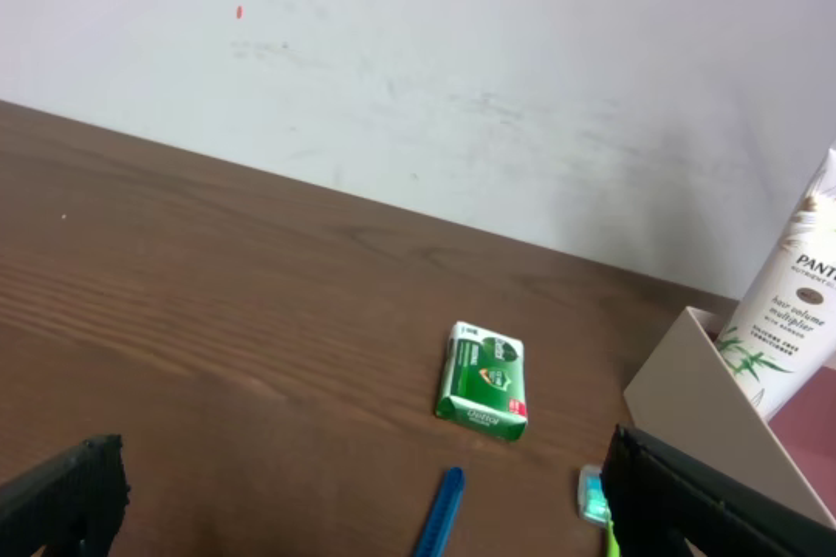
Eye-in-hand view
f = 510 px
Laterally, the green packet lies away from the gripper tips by 82 mm right.
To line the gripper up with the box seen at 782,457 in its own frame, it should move 213 mm right and 116 mm down.
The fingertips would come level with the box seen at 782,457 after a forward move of 113 mm.
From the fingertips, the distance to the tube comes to 325 mm.
